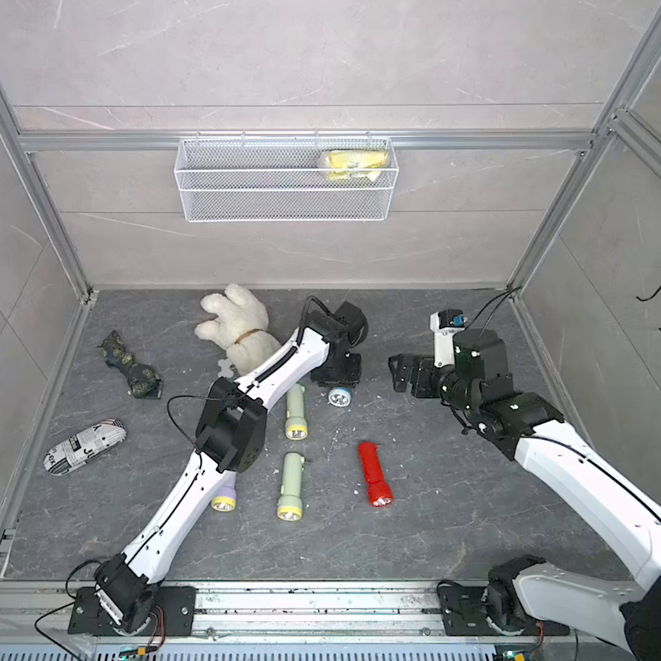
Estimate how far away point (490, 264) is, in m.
1.22
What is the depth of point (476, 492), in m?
0.89
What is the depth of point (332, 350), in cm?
78.5
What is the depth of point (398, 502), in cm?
86.9
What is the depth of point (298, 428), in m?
0.94
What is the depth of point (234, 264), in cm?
120.9
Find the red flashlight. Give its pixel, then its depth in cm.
(379, 490), 85.0 cm
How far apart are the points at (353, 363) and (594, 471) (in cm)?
49.4
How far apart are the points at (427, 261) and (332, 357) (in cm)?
56.0
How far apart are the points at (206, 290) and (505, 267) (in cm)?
81.6
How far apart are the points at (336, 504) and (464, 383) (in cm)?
36.7
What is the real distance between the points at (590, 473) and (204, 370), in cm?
76.9
